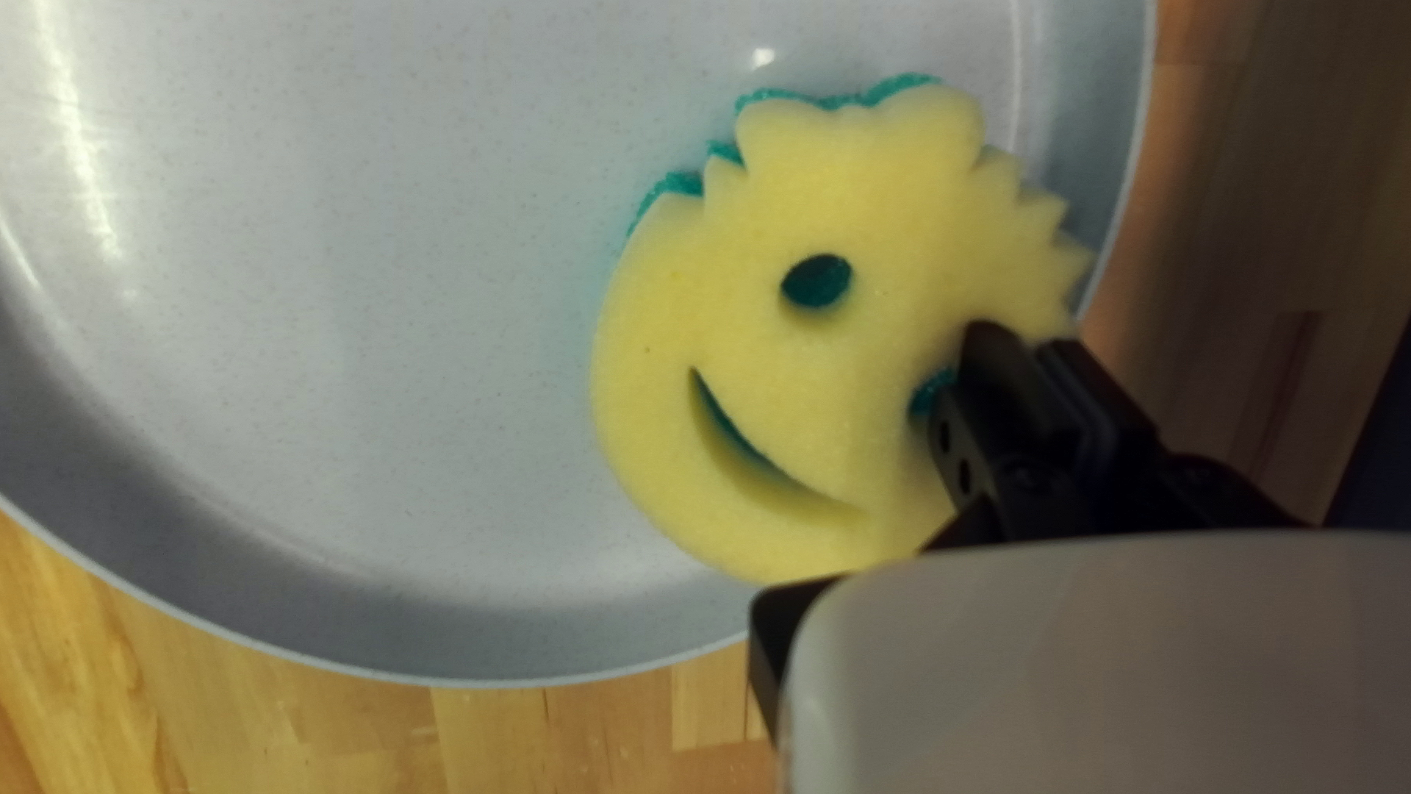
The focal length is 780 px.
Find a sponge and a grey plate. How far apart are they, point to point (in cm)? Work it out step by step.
Sponge: at (779, 360), depth: about 15.3 cm
Grey plate: at (369, 338), depth: about 17.6 cm
Offset in the image plane: about 9.0 cm
Depth offset = 17.6 - 15.3 = 2.3 cm
Straight-line distance = sqrt(offset in the image plane^2 + depth offset^2) = sqrt(9.0^2 + 2.3^2) = 9.3 cm
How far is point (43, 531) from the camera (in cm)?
15.7
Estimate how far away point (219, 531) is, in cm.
18.3
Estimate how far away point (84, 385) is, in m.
0.167
